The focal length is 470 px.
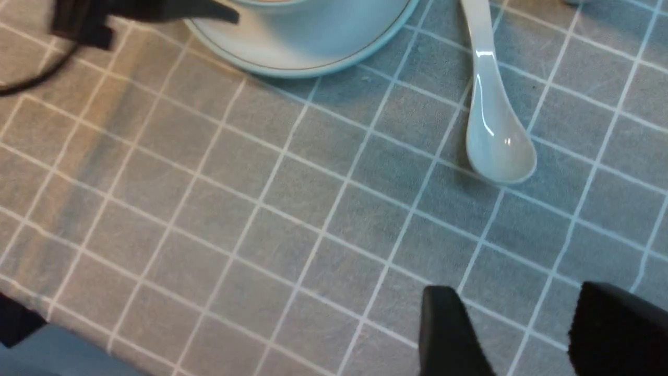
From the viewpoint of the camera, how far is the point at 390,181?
1.048ft

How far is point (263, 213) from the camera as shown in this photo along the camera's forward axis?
32.1 cm

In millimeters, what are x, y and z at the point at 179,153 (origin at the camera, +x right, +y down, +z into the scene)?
(-114, -30, 329)

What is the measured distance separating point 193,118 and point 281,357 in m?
0.173

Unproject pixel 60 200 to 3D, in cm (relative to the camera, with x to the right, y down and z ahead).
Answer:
(-19.5, 0.3, 32.8)

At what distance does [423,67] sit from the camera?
1.081 feet

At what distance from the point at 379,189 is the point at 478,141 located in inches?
2.83

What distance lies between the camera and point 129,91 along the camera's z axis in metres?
0.336

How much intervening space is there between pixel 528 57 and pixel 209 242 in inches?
9.93

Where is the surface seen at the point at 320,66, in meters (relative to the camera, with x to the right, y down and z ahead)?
(-0.015, -0.087, 0.314)

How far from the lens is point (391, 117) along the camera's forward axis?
1.068 feet

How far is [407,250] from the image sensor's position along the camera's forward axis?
31.3cm

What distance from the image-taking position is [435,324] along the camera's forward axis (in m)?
0.096

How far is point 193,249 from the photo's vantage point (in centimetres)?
32.0

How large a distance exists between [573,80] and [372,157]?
14.7cm

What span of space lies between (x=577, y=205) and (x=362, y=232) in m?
0.142

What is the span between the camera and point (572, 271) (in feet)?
1.006

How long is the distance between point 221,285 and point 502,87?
23.0cm
